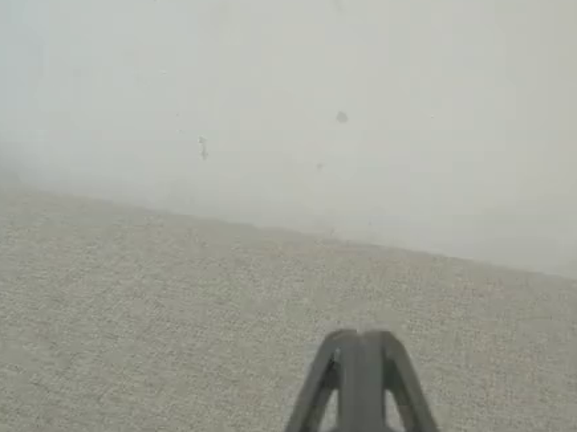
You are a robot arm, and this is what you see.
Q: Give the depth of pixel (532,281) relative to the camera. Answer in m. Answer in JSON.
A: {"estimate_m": 0.410}
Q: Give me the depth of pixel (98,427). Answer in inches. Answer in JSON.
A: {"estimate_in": 10.9}
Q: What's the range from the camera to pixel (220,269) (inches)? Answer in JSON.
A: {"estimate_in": 15.9}
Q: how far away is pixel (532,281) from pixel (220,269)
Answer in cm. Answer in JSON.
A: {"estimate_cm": 20.0}
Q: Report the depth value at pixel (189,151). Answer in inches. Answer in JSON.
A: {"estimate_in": 23.9}
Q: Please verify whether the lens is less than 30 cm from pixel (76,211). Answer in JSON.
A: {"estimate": false}
